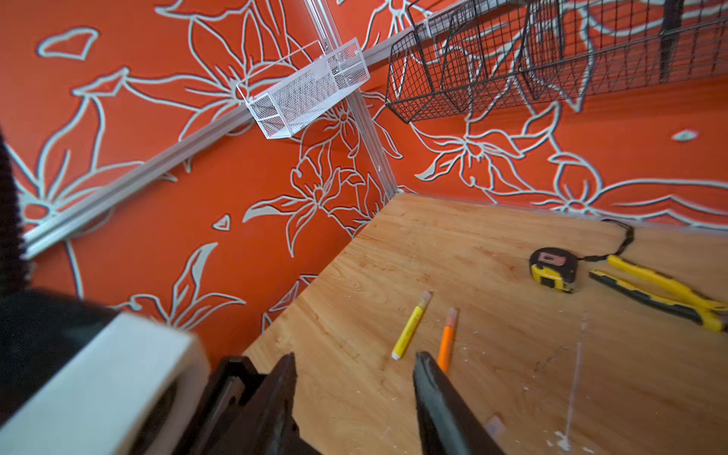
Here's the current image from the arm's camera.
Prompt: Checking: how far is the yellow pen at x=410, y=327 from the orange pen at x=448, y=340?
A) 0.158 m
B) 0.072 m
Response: B) 0.072 m

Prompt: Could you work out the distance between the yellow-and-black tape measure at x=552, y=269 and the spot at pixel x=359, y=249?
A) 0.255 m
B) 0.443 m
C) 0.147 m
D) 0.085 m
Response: B) 0.443 m

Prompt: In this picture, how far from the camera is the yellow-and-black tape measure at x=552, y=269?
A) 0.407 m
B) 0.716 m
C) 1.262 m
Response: A) 0.407 m

